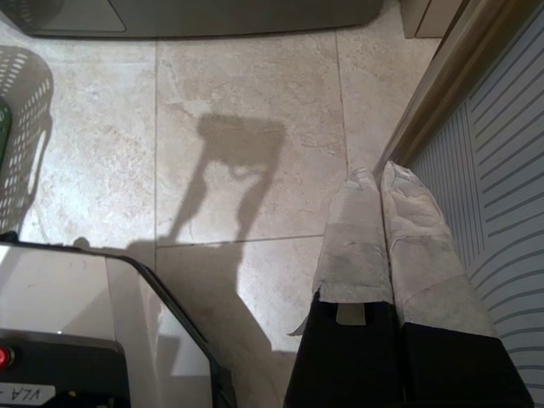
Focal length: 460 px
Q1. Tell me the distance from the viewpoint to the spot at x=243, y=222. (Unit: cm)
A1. Maybe 77.5 cm.

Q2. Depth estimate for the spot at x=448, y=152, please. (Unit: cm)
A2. 38.7 cm or so.

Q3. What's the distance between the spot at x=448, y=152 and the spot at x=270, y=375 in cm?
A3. Just about 48.4 cm.

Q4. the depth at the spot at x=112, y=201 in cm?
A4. It's 79.8 cm away.

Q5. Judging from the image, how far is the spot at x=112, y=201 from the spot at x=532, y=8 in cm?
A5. About 70.1 cm, straight-line.

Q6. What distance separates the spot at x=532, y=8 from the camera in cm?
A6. The depth is 23.7 cm.

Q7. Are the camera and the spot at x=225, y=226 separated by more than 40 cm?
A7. yes

